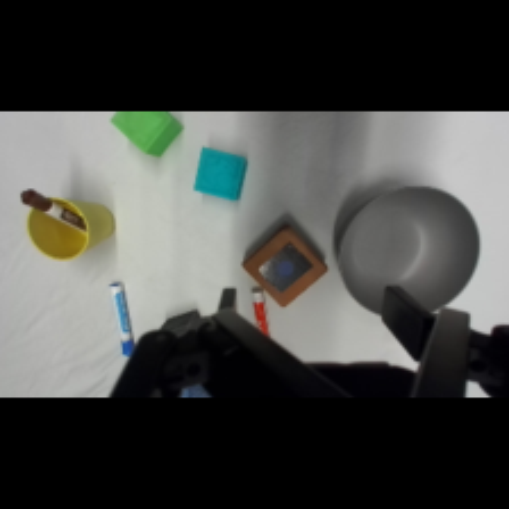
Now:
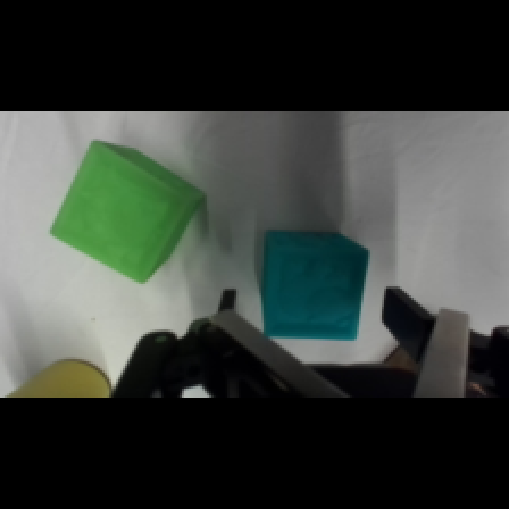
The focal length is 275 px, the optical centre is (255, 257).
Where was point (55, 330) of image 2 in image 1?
[93, 185]
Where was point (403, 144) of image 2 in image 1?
[282, 122]
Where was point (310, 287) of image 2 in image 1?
[217, 170]
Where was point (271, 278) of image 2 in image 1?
[201, 162]
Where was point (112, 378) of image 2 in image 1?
[116, 219]
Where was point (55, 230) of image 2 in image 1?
[113, 120]
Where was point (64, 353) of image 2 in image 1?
[94, 199]
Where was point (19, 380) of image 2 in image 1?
hidden
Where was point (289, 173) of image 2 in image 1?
[226, 125]
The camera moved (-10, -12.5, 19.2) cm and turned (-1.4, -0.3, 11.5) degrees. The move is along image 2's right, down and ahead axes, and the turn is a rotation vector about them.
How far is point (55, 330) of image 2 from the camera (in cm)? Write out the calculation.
Same point in image 1: (93, 185)
Lens distortion: small
With the camera's turn undone = (93, 185) rotated by (1.4, 0.3, -11.5) degrees = (82, 212)
Disparity in y = 212 - 330 = -118 px
Pixels from centre = 212 - 257 = -45 px
Depth = (focal length * move down - pixels from centre * move ahead) / disparity = (275 * (-12.5) - (-45) * 19.2) / (-118) = (-3437.5 - (-864)) / (-118) = -2573.5 / (-118) = 21.8 cm
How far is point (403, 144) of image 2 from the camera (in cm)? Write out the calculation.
Same point in image 1: (282, 122)
Lens distortion: small
With the camera's turn undone = (282, 122) rotated by (1.4, 0.3, -11.5) degrees = (255, 111)
Disparity in x = 255 - 403 = -148 px
Pixels from centre = 255 - 255 = 0 px
Depth = (focal length * move right - pixels from centre * move ahead) / disparity = (275 * (-10) - 0 * 19.2) / (-148) = (-2750 - 0) / (-148) = -2750 / (-148) = 18.6 cm
